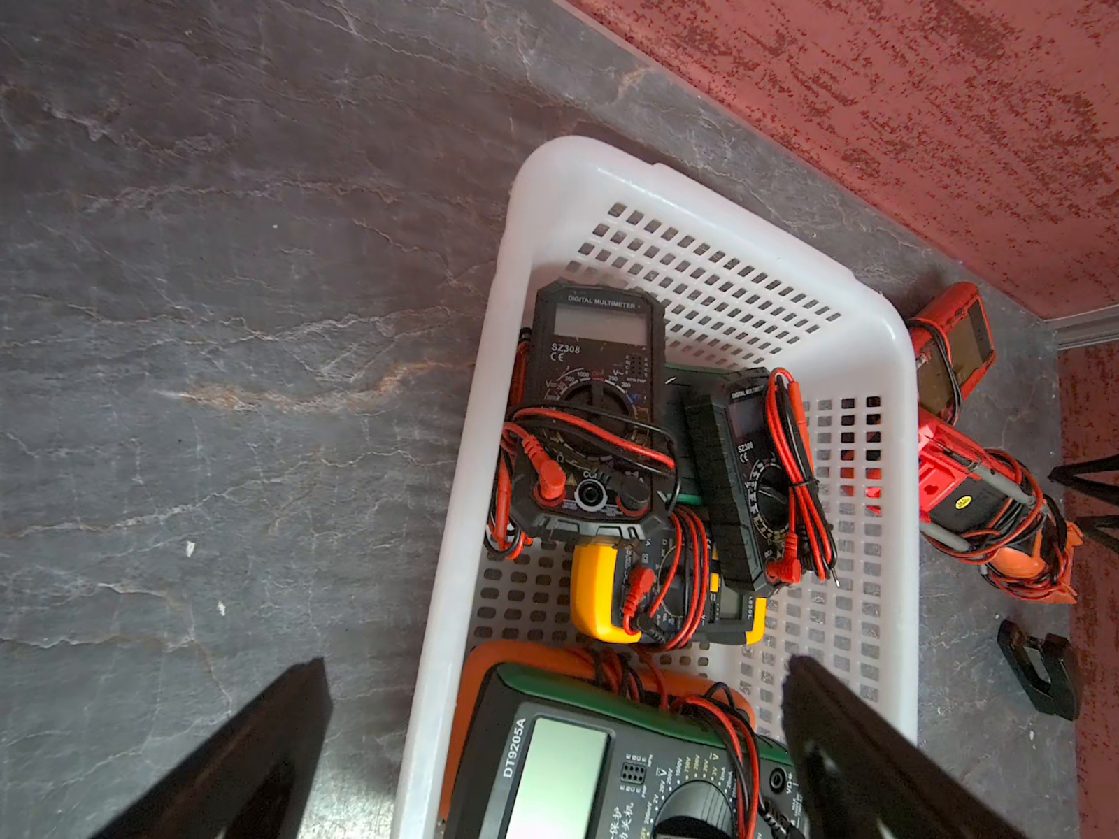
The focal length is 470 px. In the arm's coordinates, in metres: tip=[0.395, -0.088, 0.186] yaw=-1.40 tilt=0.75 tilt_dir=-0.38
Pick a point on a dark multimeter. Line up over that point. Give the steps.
Dark multimeter: pixel (578, 764)
Spot straight below the gripper: (459, 607)
Gap right in the image ≈ 0.056 m
Gap up in the image ≈ -0.066 m
Image right, in the arm's axes = (cos(yaw), sin(yaw)) = (cos(-1.40), sin(-1.40)) = (0.170, -0.985)
Image up, in the arm's axes = (-sin(yaw), cos(yaw)) = (0.985, 0.170)
Move = gap right · image right + gap up · image up = 0.056 · (0.170, -0.985) + (-0.066) · (0.985, 0.170) = (-0.055, -0.066) m
Target = tip + move = (0.395, -0.088) + (-0.055, -0.066) = (0.340, -0.154) m
Length of the move = √((-0.055)² + (-0.066)²) = 0.086 m
Already lined up (within 0.02 m)? 0.086 ≥ 0.02, so no
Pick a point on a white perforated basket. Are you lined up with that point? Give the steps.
White perforated basket: pixel (610, 219)
Spot straight below the gripper: (459, 607)
Gap right in the image ≈ 0.071 m
Gap up in the image ≈ 0.154 m
Image right, in the arm's axes = (cos(yaw), sin(yaw)) = (cos(-1.40), sin(-1.40)) = (0.170, -0.985)
Image up, in the arm's axes = (-sin(yaw), cos(yaw)) = (0.985, 0.170)
Move = gap right · image right + gap up · image up = 0.071 · (0.170, -0.985) + 0.154 · (0.985, 0.170) = (0.164, -0.044) m
Target = tip + move = (0.395, -0.088) + (0.164, -0.044) = (0.559, -0.132) m
Length of the move = √(0.164² + (-0.044)²) = 0.170 m
Lined up (within 0.02 m)? 0.170 ≥ 0.02, so no
